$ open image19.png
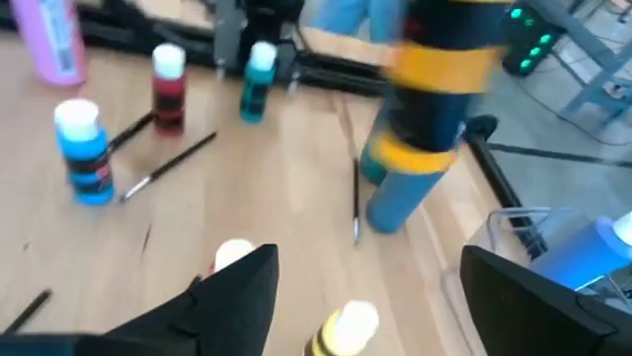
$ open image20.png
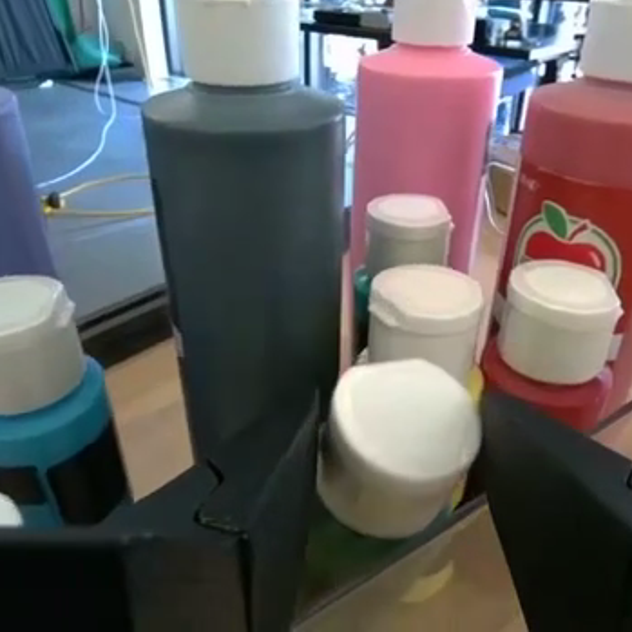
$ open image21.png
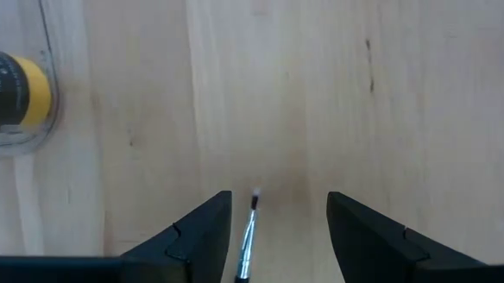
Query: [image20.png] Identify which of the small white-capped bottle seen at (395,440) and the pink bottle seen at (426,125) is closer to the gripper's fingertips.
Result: small white-capped bottle
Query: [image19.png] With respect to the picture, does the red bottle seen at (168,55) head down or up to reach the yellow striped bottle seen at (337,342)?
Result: down
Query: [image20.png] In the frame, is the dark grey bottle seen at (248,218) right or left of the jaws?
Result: left
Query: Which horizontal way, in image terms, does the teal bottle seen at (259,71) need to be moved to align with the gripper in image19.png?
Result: right
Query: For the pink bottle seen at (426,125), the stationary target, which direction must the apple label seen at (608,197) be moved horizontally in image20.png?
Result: left
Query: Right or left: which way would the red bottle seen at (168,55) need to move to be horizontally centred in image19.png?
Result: right
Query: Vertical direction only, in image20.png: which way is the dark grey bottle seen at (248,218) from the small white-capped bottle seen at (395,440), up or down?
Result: up
